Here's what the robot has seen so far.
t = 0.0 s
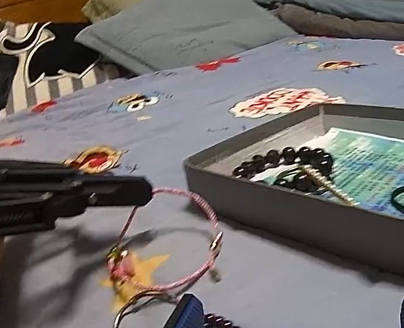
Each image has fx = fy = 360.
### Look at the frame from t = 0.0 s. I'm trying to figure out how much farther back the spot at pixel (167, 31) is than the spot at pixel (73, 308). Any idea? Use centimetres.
82.2

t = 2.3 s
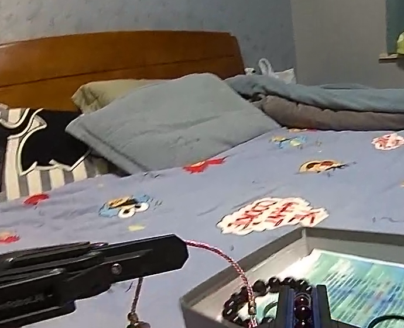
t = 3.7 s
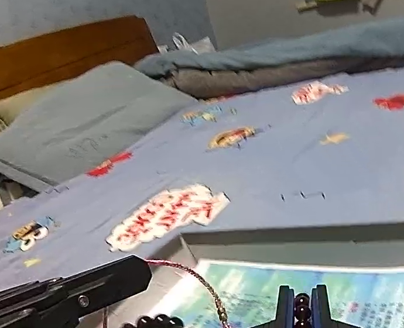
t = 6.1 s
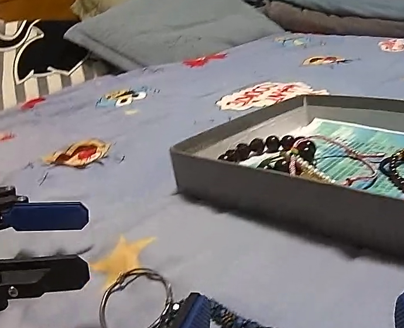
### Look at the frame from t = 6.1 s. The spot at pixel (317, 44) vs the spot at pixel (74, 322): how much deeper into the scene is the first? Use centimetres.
77.8

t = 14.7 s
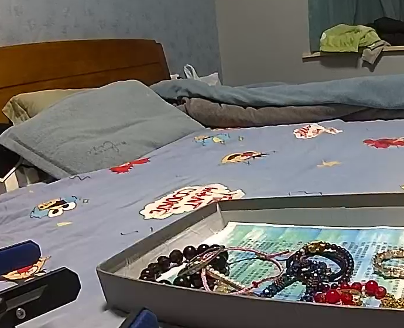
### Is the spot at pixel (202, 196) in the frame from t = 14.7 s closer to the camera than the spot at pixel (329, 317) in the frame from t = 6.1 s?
nope

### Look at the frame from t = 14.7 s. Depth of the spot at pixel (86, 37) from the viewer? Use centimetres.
171.0

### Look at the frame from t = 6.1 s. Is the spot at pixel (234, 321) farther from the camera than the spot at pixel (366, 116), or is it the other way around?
spot at pixel (366, 116)

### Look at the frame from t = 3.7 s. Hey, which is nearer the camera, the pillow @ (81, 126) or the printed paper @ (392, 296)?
printed paper

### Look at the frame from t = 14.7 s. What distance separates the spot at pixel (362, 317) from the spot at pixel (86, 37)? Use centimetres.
185.2

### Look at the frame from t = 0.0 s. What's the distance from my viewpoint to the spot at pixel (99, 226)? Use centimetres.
28.8

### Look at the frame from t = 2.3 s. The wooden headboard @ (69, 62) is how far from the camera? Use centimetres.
136.2

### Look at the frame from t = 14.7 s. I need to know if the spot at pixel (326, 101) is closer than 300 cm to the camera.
yep

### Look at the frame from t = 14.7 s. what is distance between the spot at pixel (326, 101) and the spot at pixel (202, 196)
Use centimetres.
80.8

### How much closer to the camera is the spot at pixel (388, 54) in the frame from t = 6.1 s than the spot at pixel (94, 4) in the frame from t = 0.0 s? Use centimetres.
48.2

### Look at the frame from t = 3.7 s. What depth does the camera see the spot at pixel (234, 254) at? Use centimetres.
28.6

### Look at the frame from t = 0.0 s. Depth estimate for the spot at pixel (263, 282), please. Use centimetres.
17.8

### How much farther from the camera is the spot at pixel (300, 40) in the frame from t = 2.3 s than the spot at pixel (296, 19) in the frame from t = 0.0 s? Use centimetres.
123.6

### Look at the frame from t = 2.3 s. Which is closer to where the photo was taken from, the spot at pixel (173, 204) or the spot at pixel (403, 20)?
spot at pixel (173, 204)

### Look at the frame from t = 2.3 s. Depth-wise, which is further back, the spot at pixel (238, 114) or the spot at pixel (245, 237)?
spot at pixel (238, 114)

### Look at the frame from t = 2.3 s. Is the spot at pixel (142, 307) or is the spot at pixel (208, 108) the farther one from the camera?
spot at pixel (208, 108)

